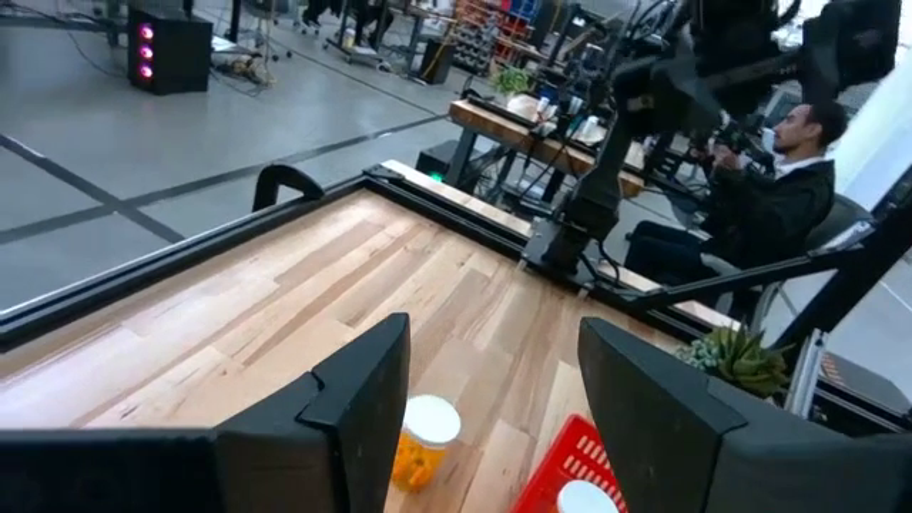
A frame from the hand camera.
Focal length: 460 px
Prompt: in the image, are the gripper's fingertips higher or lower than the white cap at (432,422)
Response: Higher.

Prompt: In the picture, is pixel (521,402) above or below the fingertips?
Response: Below.

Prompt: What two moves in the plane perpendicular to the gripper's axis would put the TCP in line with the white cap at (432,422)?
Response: Left: 3.1 cm, down: 17.7 cm.

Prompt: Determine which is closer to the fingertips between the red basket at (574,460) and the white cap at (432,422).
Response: The white cap.

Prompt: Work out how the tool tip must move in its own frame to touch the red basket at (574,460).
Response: Right: 8.1 cm, down: 21.8 cm, forward: 19.1 cm.

